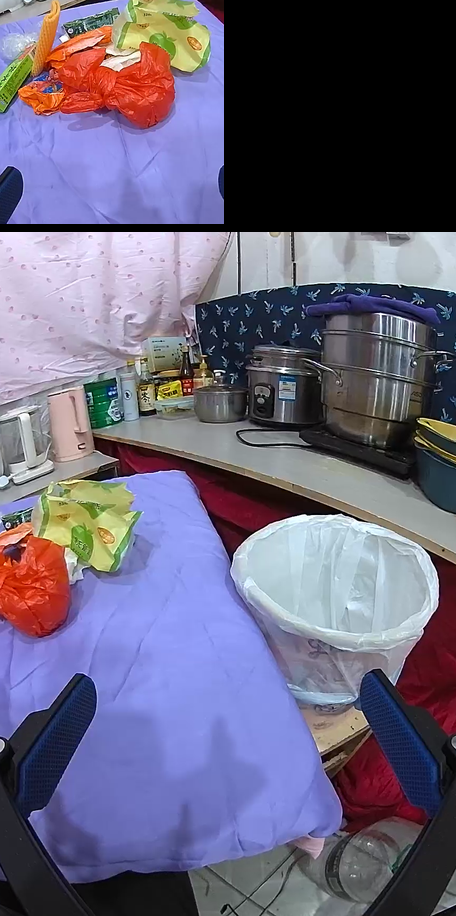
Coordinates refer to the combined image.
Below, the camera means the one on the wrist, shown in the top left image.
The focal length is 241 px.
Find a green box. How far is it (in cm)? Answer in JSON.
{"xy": [7, 84], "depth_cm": 36.1}
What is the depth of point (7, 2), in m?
0.755
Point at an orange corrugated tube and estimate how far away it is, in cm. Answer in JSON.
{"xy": [48, 34], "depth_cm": 35.0}
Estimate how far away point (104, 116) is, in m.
0.335
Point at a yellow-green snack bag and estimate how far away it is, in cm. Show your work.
Position in the image: (165, 30)
Endpoints: (120, 12), (210, 44)
Span in pixels = sqrt((210 - 120)^2 + (44 - 12)^2) = 96 px
Real span ≈ 14.5 cm
Depth = focal length * real span / span in pixels = 241 * 14.5 / 96 = 36.4 cm
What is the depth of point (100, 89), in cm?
30.0
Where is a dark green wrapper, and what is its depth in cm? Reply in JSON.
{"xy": [91, 24], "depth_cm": 46.2}
